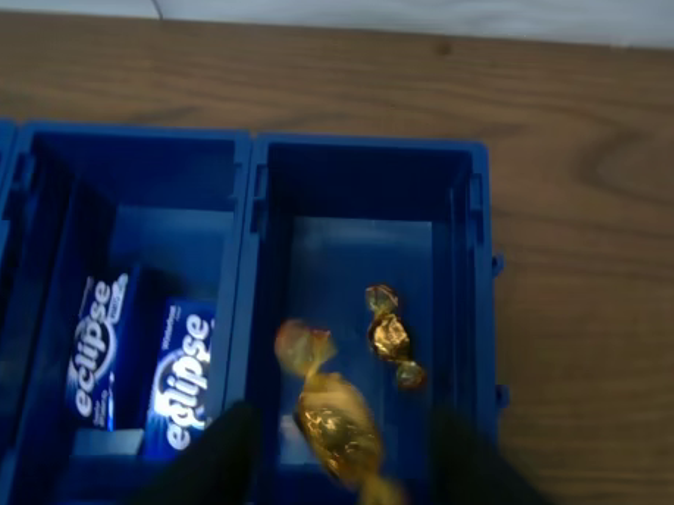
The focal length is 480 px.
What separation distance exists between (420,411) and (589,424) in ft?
0.30

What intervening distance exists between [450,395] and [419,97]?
0.19m

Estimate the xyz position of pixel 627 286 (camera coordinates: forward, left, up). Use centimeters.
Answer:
(27.5, -17.0, -2.0)

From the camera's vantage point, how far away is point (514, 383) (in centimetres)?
25.9

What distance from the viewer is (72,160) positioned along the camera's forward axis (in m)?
0.23

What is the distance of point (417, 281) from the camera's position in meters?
0.27

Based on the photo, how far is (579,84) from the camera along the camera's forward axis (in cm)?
31.2

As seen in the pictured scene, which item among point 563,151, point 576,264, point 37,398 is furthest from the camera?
point 563,151

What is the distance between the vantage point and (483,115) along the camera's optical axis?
30.5 cm

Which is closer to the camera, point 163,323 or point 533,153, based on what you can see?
point 163,323

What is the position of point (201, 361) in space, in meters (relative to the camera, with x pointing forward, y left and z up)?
(0.231, 0.064, -0.052)

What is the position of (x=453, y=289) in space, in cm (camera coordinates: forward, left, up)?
(22.6, -5.5, -1.8)

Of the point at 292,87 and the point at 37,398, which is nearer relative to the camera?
the point at 37,398

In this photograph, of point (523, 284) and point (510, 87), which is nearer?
point (523, 284)

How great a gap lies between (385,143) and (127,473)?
0.633 feet

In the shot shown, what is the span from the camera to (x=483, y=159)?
0.21m

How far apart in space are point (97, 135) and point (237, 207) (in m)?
0.07

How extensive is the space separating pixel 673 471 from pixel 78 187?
0.34 metres

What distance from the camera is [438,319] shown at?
0.25 meters

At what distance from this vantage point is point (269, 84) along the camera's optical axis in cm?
31.0

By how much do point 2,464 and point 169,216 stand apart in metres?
0.14

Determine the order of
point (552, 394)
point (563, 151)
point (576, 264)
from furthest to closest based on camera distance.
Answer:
point (563, 151), point (576, 264), point (552, 394)

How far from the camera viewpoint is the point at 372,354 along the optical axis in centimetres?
25.9
